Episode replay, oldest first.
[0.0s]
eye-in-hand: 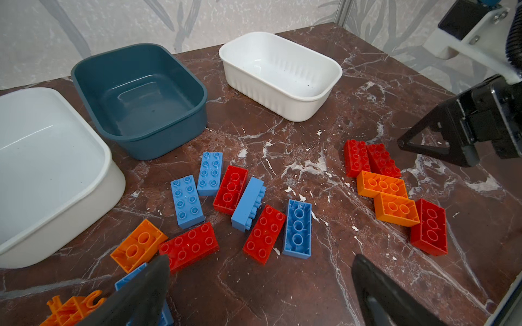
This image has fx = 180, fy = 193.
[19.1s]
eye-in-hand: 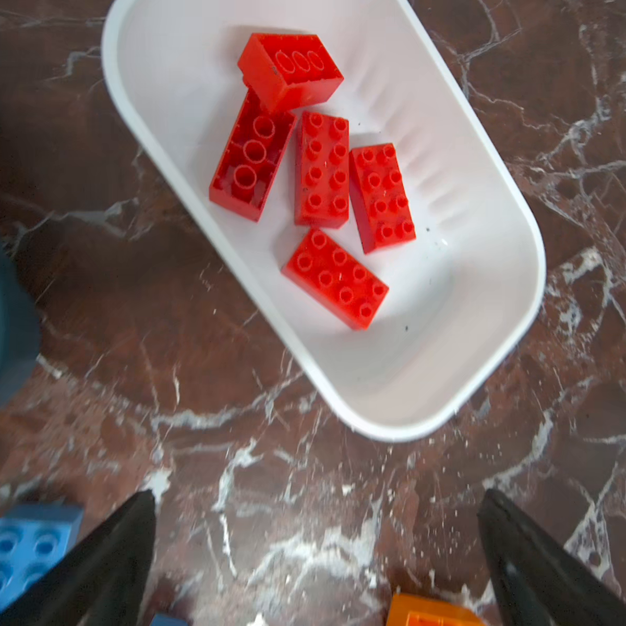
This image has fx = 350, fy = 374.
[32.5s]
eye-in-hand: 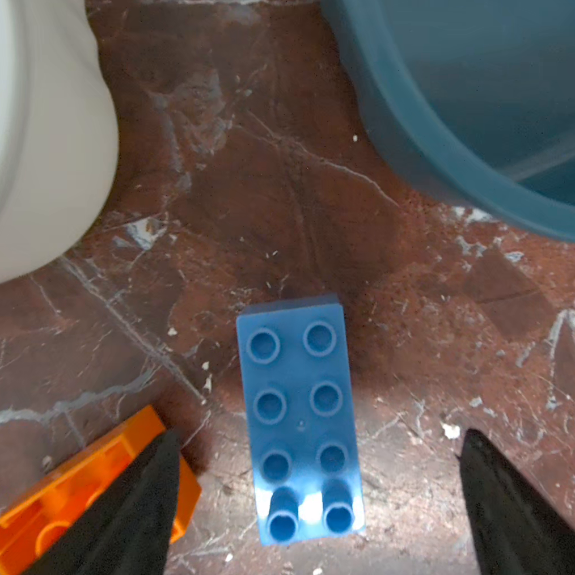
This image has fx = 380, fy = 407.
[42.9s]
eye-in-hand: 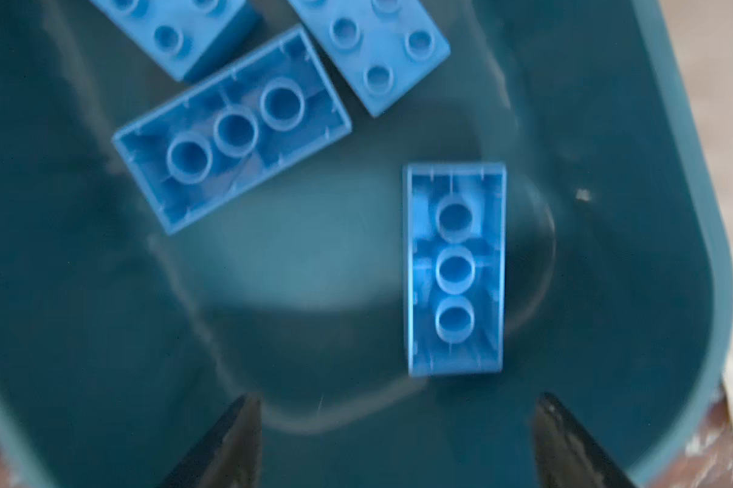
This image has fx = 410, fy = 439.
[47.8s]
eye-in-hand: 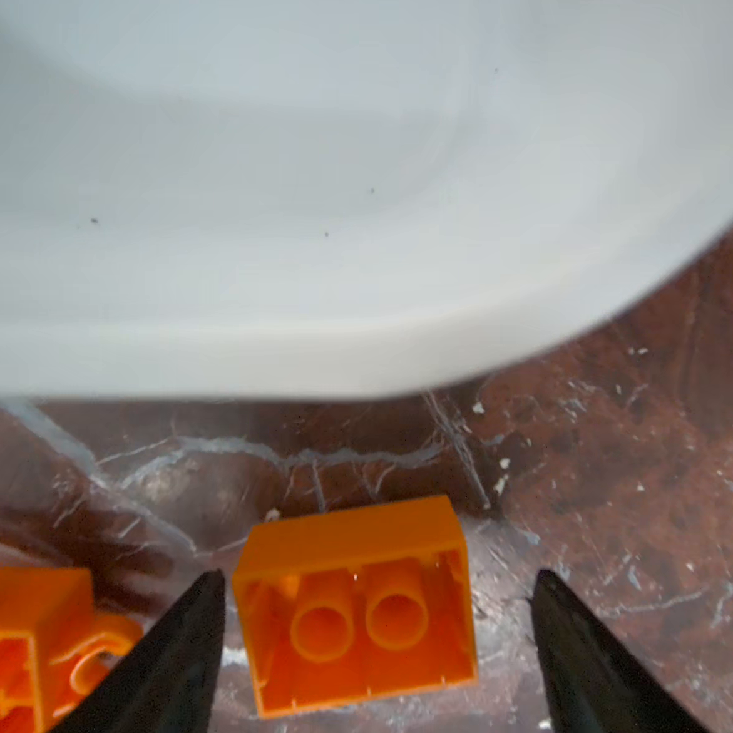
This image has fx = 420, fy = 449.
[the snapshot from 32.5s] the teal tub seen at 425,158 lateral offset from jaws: right by 0.8 in
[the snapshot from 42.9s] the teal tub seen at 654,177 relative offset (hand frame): right by 2.5 in; up by 1.8 in; forward by 1.1 in
